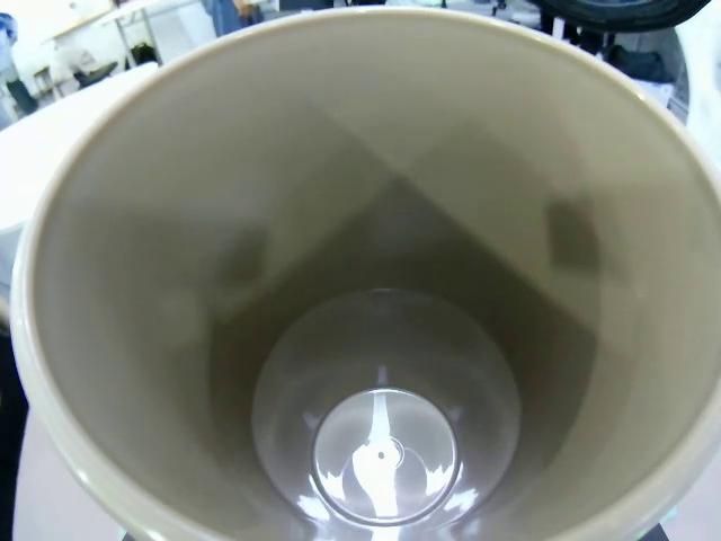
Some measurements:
**Question:** What depth does the camera see the surface at column 684, row 71 at?
(A) 0.98 metres (B) 4.31 metres (C) 2.06 metres
**Answer:** C

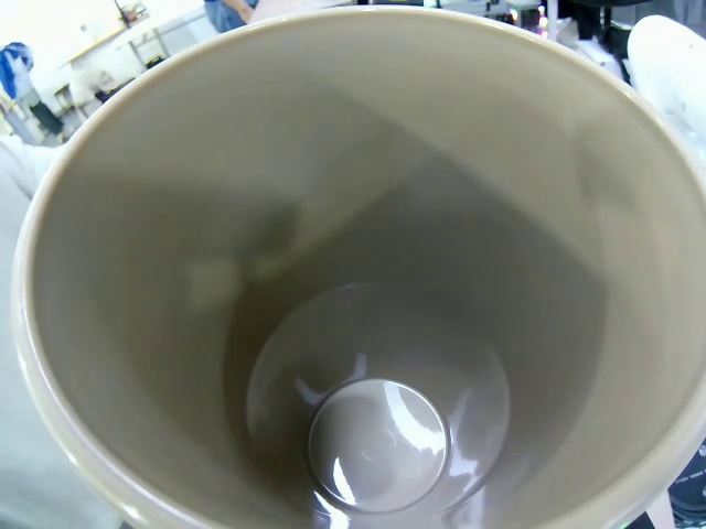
**Question:** What depth does the camera see the surface at column 67, row 83 at?
(A) 2.97 metres (B) 1.81 metres
**Answer:** A

